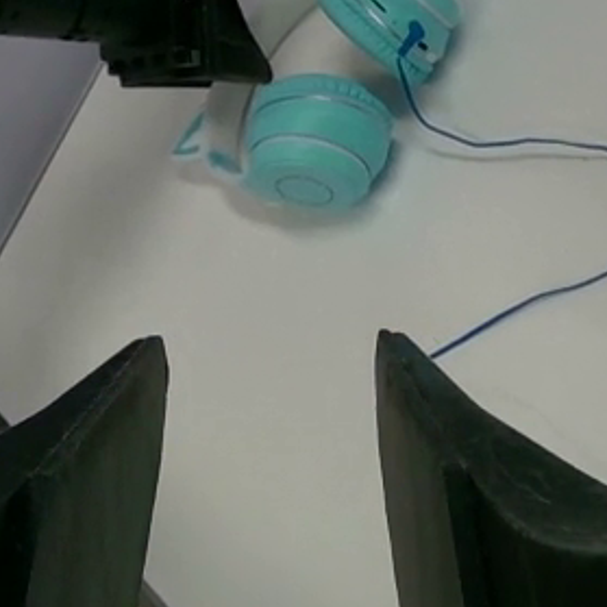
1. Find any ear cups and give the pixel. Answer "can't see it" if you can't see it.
(x=318, y=138)
